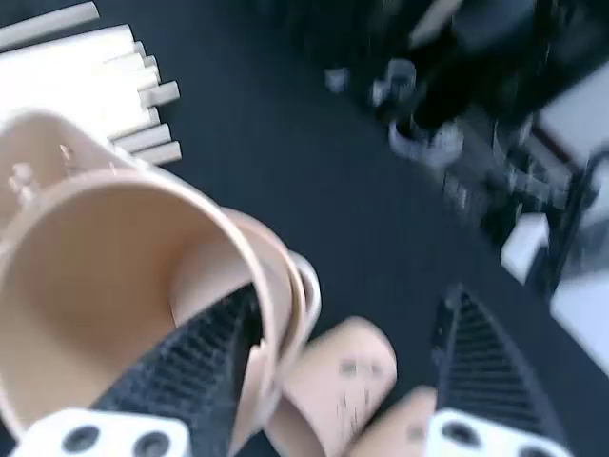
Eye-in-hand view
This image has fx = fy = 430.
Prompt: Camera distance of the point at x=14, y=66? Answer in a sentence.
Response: Relative to the camera, the point at x=14, y=66 sits at a depth of 344 mm.

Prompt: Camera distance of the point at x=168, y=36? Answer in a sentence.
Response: Relative to the camera, the point at x=168, y=36 sits at a depth of 401 mm.

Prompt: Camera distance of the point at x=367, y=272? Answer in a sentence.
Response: Relative to the camera, the point at x=367, y=272 sits at a depth of 381 mm.

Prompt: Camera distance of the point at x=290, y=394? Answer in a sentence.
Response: Relative to the camera, the point at x=290, y=394 sits at a depth of 253 mm.

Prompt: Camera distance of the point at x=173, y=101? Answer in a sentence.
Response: Relative to the camera, the point at x=173, y=101 sits at a depth of 379 mm.

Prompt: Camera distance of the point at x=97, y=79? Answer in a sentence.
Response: Relative to the camera, the point at x=97, y=79 sits at a depth of 362 mm.

